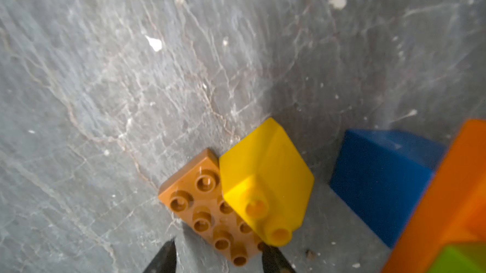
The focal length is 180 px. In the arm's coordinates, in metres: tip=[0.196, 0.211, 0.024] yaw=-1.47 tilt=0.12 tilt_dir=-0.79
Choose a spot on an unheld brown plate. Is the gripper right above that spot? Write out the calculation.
Unheld brown plate: at (205, 205)
Going straight down, the gripper lands at: (223, 250)
Gap right in the image: about -0.008 m
Gap up in the image: about 0.029 m
Image right, in the arm's axes = (cos(yaw), sin(yaw)) = (cos(-1.47), sin(-1.47)) = (0.101, -0.995)
Image up, in the arm's axes = (-sin(yaw), cos(yaw)) = (0.995, 0.101)
Move = gap right * image right + gap up * image up = -0.008 * (0.101, -0.995) + 0.029 * (0.995, 0.101) = (0.028, 0.011) m
Target = tip + move = (0.196, 0.211) + (0.028, 0.011) = (0.224, 0.222) m
Length of the move = sqrt(0.028^2 + 0.011^2) = 0.030 m
Lined up (within 0.02 m)? 0.030 >= 0.02, so no
